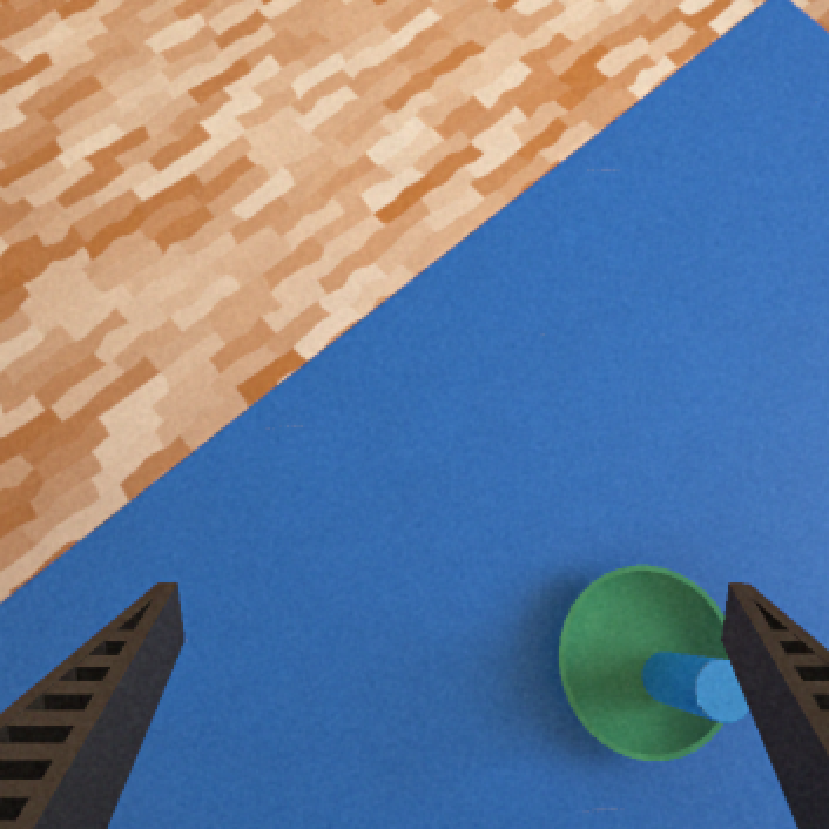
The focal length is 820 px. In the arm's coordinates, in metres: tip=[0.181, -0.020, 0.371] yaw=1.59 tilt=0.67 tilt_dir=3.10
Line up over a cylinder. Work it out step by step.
Cylinder: pixel (696, 686)
Going straight down, the gripper lands at: (425, 615)
Offset right in the image ≈ 0.115 m
Offset up in the image ≈ -0.029 m
Image right, in the arm's axes = (cos(yaw), sin(yaw)) = (cos(1.59), sin(1.59)) = (-0.019, 1.000)
Image up, in the arm's axes = (-sin(yaw), cos(yaw)) = (-1.000, -0.019)
Move = offset right * image right + offset up * image up = 0.115 * (-0.019, 1.000) + (-0.029) * (-1.000, -0.019) = (0.027, 0.116) m
Goal = tip + move = (0.181, -0.020) + (0.027, 0.116) = (0.208, 0.096) m
Distance to move = sqrt(0.027^2 + 0.116^2) = 0.119 m
Lined up before moving (within 0.02 m)? 0.119 >= 0.02, so no
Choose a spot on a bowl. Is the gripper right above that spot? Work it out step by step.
Bowl: pixel (618, 656)
Going straight down, the gripper lands at: (425, 615)
Offset right in the image ≈ 0.104 m
Offset up in the image ≈ -0.021 m
Image right, in the arm's axes = (cos(yaw), sin(yaw)) = (cos(1.59), sin(1.59)) = (-0.019, 1.000)
Image up, in the arm's axes = (-sin(yaw), cos(yaw)) = (-1.000, -0.019)
Move = offset right * image right + offset up * image up = 0.104 * (-0.019, 1.000) + (-0.021) * (-1.000, -0.019) = (0.019, 0.104) m
Goal = tip + move = (0.181, -0.020) + (0.019, 0.104) = (0.200, 0.084) m
Distance to move = sqrt(0.019^2 + 0.104^2) = 0.106 m
Lined up (within 0.02 m)? 0.106 >= 0.02, so no
